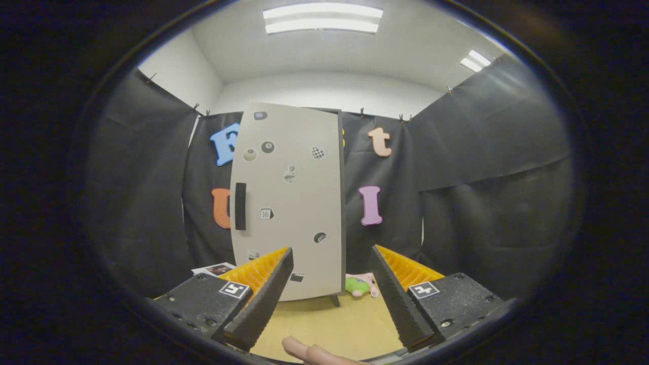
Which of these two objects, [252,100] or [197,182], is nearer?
[197,182]

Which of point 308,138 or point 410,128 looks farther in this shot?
point 410,128

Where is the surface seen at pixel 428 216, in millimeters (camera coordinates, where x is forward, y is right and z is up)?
(1125, 771, -248)

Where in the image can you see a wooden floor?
(329, 324)

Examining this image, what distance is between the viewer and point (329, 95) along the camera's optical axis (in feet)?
5.478

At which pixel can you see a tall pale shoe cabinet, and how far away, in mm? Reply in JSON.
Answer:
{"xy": [291, 203], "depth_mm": 504}

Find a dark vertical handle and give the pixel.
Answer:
(241, 206)

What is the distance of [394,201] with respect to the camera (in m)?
1.219

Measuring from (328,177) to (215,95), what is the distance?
2.170 meters

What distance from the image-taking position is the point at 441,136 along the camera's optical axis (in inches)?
36.49

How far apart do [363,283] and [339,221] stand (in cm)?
43.3

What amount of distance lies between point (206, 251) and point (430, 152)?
1.826 meters

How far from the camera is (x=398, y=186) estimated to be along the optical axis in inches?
48.61

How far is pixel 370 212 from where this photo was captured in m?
1.158

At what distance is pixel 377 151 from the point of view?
123.8 cm

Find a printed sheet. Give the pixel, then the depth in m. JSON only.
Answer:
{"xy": [215, 269], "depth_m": 0.601}

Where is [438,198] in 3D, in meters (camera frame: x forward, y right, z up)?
(1.012, 0.785, -0.081)

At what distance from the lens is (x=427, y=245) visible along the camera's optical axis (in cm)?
109.6

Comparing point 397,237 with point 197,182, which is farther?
point 397,237

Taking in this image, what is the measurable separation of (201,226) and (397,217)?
56.91 inches

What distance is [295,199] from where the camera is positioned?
1.677ft
